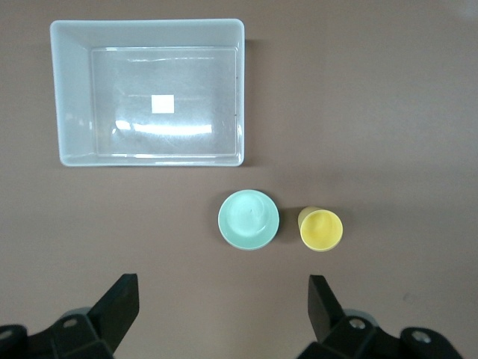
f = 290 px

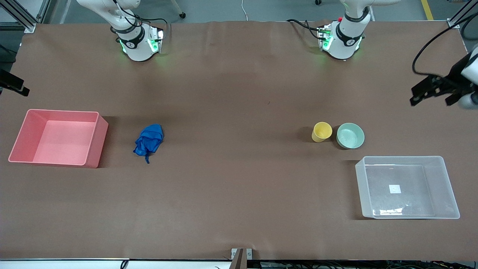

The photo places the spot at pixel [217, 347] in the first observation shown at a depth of 64 cm.
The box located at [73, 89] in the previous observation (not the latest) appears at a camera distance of 52 cm.
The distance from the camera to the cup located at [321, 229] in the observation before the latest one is 57 cm.
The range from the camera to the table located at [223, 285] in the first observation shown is 62 cm.
